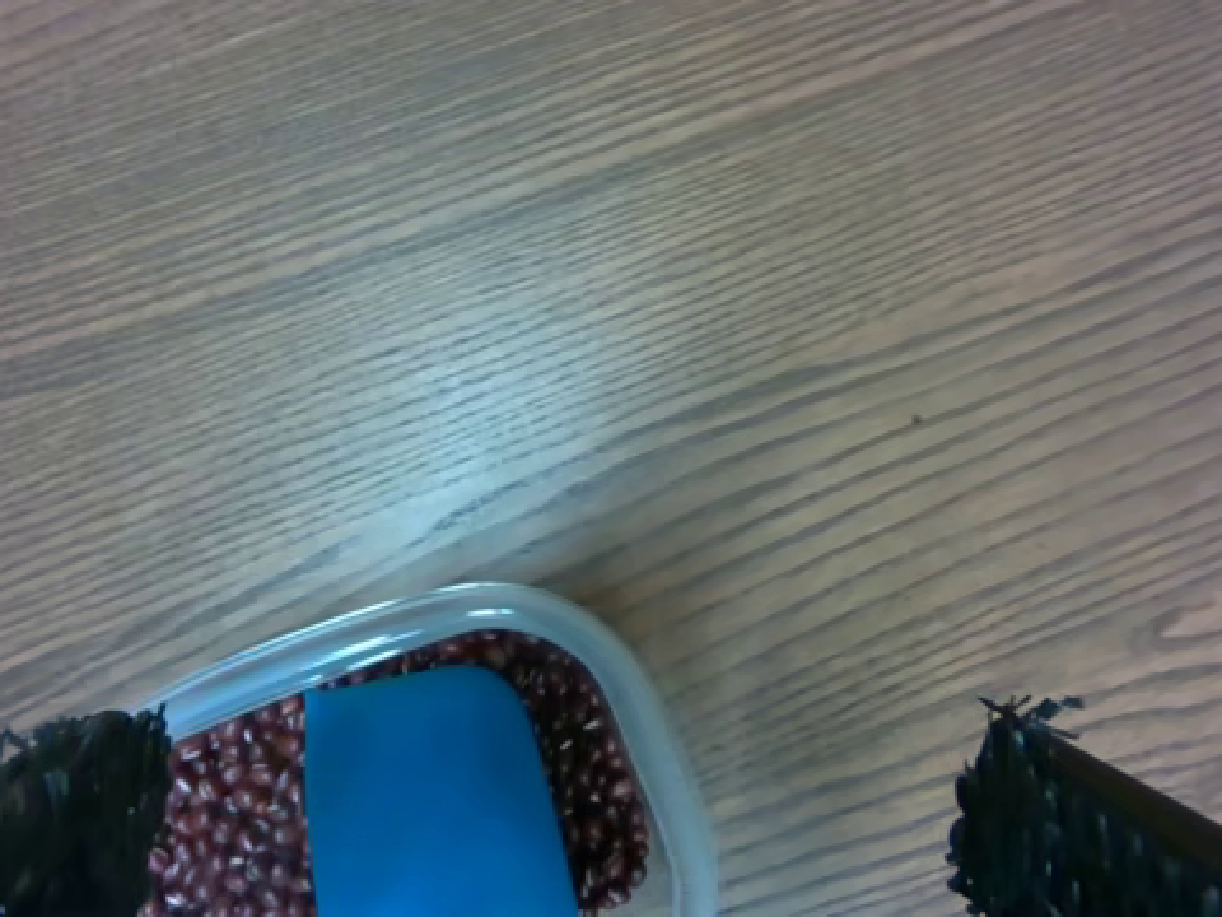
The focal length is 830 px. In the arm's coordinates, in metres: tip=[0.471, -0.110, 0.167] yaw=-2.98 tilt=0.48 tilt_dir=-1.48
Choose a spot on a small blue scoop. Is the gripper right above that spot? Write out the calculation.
Small blue scoop: at (434, 818)
Where the gripper would land: (560, 624)
Offset right in the image ~ -0.025 m
Offset up in the image ~ -0.034 m
Image right, in the arm's axes = (cos(yaw), sin(yaw)) = (cos(-2.98), sin(-2.98)) = (-0.987, -0.161)
Image up, in the arm's axes = (-sin(yaw), cos(yaw)) = (0.161, -0.987)
Move = offset right * image right + offset up * image up = -0.025 * (-0.987, -0.161) + (-0.034) * (0.161, -0.987) = (0.019, 0.038) m
Goal = tip + move = (0.471, -0.110) + (0.019, 0.038) = (0.490, -0.072) m
Distance to move = sqrt(0.019**2 + 0.038**2) = 0.042 m
Lined up (within 0.02 m)? 0.042 >= 0.02, so no
